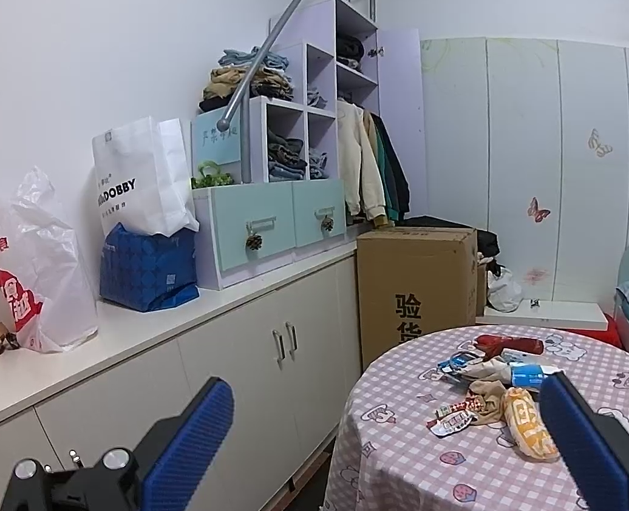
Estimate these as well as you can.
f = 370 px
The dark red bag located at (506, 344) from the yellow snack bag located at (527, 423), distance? ~18.6 centimetres
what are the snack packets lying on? they're on a round table covered with a pink and white checked tablecloth.
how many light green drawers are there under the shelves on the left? there are two light green drawers.
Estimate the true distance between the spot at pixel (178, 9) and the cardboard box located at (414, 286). ~147.1 centimetres
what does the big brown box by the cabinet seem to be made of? it looks like it's made of cardboard.
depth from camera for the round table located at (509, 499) ~30.6 centimetres
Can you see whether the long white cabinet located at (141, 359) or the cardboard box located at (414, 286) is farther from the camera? the cardboard box
